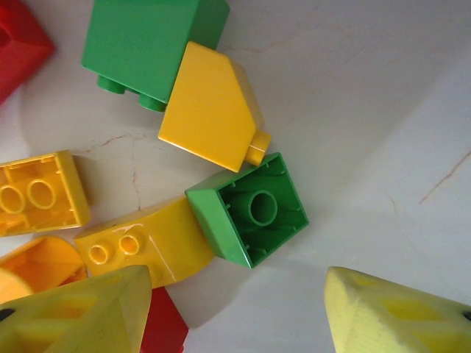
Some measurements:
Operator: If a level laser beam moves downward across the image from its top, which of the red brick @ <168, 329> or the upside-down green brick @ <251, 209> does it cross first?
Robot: The upside-down green brick
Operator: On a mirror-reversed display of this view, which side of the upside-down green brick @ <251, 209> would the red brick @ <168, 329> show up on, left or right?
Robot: Right
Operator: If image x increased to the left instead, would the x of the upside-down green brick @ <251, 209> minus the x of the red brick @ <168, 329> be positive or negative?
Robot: Negative
